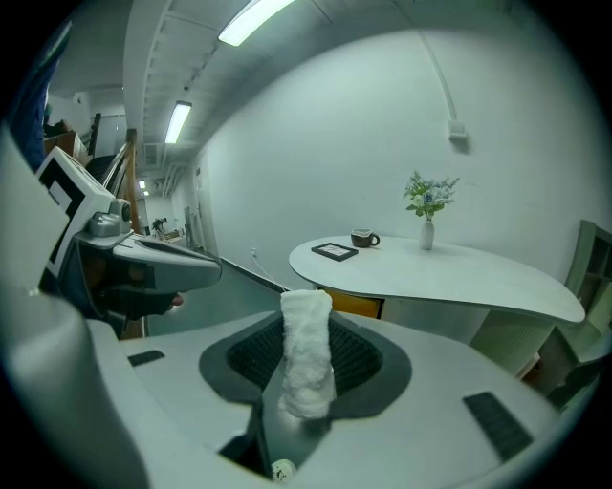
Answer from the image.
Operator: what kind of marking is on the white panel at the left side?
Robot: It has a bold black-and-white blocky pattern, like a fiducial marker.
Operator: Pixel (325, 122) is further than the small white roll located at (306, 350) by how much?
Robot: ~72.0cm
Operator: I want to know how far pixel (219, 225) is from the camera.
Robot: ~210.2cm
Operator: need distance pixel (195, 161) to the small white roll located at (306, 350)
Robot: ~374.1cm
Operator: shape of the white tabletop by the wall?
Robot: Curved, rounded teardrop-like shape
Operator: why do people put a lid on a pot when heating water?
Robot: The lid traps heat and steam, so the water boils faster.
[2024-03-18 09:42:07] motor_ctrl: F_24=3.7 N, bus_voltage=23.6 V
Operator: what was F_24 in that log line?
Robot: F_24 was 3.7 N.
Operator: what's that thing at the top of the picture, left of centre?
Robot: It's a lit rectangular ceiling light.
